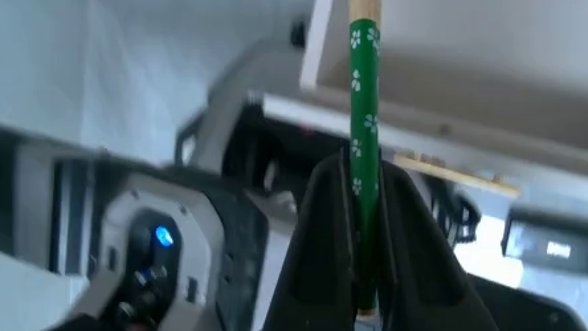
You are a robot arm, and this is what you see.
viewer distance to the spot at (103, 103) (centimetres): 124.1
the spot at (113, 64) vs the spot at (568, 69) depth delta (centimetres): 70.7
3D distance between the spot at (200, 54) and the spot at (113, 64) (centimetres): 28.0
